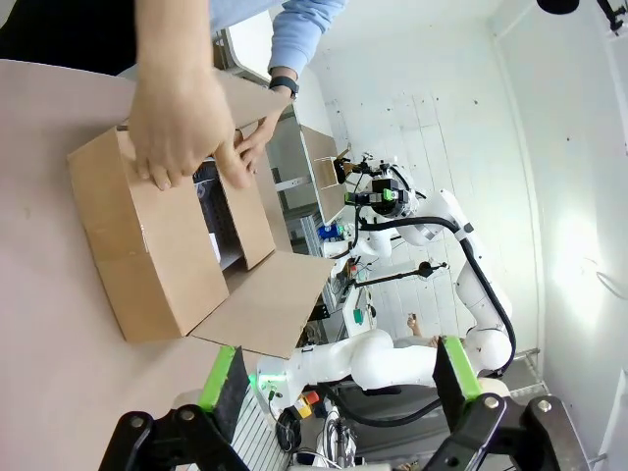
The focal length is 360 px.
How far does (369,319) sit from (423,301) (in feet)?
3.60

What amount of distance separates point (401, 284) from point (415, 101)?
70.49 inches

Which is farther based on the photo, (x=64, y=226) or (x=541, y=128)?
(x=541, y=128)

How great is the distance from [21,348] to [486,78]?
351.2 cm

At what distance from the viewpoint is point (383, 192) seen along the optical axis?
0.83 m

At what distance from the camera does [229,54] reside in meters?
0.95

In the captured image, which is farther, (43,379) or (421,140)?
(421,140)

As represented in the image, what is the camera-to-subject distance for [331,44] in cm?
276.7

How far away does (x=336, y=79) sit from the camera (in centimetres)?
304.5

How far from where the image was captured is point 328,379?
96.2 cm

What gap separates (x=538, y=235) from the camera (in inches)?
118.22

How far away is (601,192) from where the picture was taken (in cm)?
175.4

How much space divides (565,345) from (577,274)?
2.750ft

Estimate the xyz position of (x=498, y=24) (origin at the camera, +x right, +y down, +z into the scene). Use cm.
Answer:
(162.2, -190.4, 241.5)

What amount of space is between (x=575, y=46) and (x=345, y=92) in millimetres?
2038

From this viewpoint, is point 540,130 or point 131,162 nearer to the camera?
point 131,162

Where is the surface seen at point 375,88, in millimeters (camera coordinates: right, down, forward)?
(555, -1382, 3005)

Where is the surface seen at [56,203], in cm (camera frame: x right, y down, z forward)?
(-30.1, -4.4, 33.8)

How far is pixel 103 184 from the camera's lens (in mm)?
352

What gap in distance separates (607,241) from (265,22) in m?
2.39

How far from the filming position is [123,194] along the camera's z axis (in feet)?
1.15

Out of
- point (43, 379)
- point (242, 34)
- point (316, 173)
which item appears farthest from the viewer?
point (316, 173)

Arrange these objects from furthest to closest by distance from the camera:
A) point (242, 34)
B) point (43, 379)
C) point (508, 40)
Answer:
point (508, 40) > point (242, 34) > point (43, 379)
